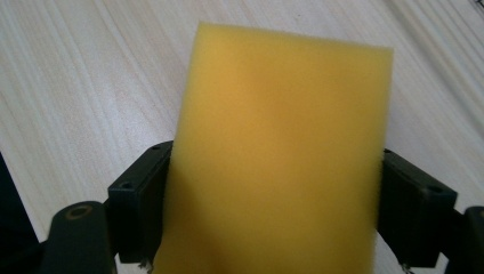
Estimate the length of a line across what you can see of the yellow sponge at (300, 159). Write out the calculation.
Real size ~ 6.3 cm
Opposite edges: (174, 147), (381, 167)
Apparent size = sqrt((381 - 174)**2 + (167 - 147)**2) = 208 px
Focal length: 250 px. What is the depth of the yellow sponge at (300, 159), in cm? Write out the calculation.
Depth = focal length * real size / apparent size = 250 * 6.3 / 208 = 7.6 cm
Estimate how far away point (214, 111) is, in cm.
7.4
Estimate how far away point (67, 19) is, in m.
0.141
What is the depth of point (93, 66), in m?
0.137
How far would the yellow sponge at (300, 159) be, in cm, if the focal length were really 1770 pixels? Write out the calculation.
Depth = focal length * real size / apparent size = 1770 * 6.3 / 208 = 53.6 cm
